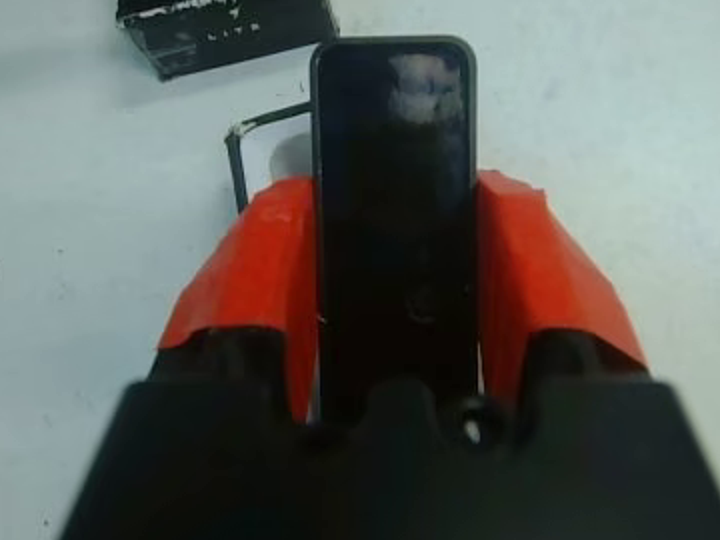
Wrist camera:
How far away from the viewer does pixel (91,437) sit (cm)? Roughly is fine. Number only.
14
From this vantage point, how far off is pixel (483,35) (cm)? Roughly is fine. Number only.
16
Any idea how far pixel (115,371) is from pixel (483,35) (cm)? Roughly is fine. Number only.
13
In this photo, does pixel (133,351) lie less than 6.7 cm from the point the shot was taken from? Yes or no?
no
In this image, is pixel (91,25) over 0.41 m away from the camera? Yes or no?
no
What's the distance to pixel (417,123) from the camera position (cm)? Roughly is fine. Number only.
11
